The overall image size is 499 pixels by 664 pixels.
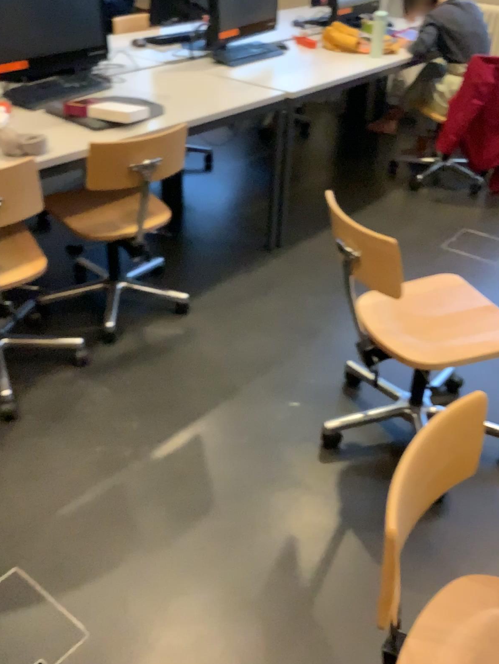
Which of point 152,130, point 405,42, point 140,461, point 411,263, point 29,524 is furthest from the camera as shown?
point 405,42

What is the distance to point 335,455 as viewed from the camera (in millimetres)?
2040

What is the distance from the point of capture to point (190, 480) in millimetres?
1952

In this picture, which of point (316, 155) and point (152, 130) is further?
point (316, 155)

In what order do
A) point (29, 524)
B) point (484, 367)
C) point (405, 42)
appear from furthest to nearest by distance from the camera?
point (405, 42) → point (484, 367) → point (29, 524)

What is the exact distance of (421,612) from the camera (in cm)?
118

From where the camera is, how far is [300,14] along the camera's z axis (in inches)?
163

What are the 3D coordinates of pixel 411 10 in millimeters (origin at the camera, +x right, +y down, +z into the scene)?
(884, -1752, 3650)

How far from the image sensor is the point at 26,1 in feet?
7.97

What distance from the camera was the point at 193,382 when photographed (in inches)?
91.8

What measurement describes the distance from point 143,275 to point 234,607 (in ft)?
5.26

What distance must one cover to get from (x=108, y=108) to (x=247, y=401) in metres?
1.20

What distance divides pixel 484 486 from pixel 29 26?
2224 mm

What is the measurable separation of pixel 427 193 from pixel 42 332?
2400 mm

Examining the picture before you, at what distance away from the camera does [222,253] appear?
316cm

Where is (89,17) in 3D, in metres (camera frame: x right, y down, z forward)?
(-0.65, -1.28, 2.70)

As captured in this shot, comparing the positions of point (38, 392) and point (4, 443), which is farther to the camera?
point (38, 392)

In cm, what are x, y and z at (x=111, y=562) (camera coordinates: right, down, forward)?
(-34, 57, 171)

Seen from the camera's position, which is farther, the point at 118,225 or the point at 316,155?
the point at 316,155

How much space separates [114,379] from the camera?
2328 millimetres

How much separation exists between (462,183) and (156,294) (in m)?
2.11

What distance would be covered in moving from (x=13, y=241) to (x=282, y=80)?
4.89 ft

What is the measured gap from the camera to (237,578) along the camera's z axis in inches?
66.3
